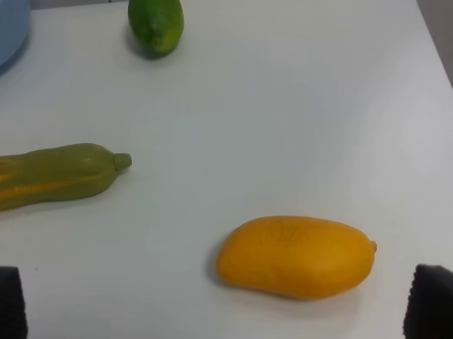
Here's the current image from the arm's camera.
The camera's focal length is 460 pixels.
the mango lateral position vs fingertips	Right: 6.4 cm
